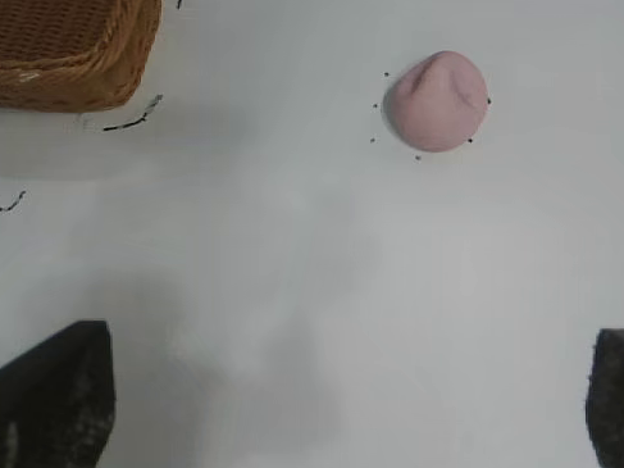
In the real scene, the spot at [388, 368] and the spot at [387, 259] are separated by 6.8 cm, point to point.
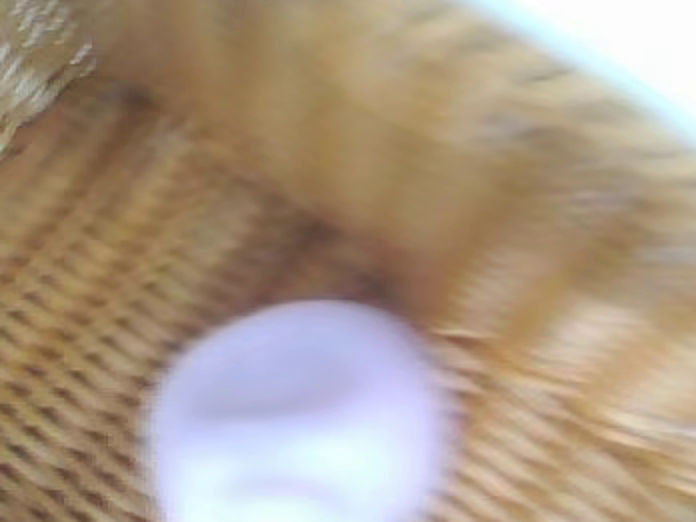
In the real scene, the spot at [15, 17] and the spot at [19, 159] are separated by 3.6 cm, point to point.
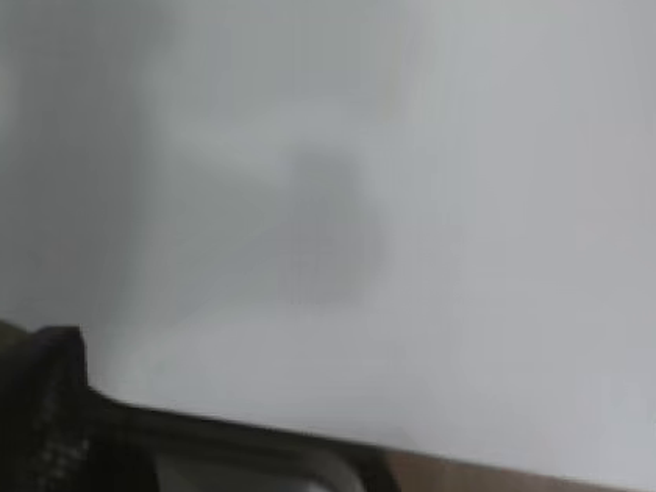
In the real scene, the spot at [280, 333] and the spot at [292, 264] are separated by 2.7 cm, point to point.
